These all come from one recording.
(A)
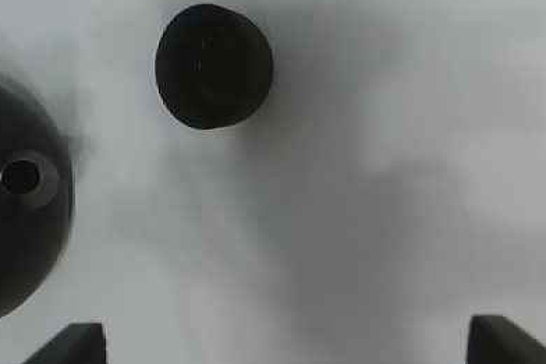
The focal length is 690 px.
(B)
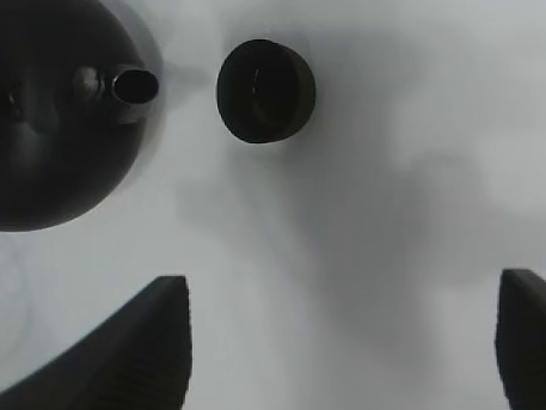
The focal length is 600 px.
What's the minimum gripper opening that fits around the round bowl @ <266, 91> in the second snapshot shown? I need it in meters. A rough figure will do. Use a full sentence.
The round bowl @ <266, 91> in the second snapshot shown measures 0.05 m across.

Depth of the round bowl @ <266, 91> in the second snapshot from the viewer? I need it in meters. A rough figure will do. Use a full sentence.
The round bowl @ <266, 91> in the second snapshot has a depth from the camera of 0.30 m.

